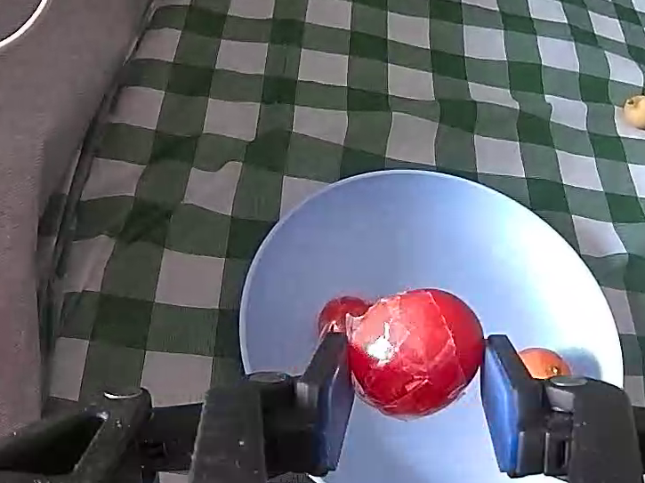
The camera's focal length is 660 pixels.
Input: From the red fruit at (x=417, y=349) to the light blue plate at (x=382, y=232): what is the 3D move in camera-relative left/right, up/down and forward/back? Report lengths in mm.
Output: 20 left, 9 up and 225 forward
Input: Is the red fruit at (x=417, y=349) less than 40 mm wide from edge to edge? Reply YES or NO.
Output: YES
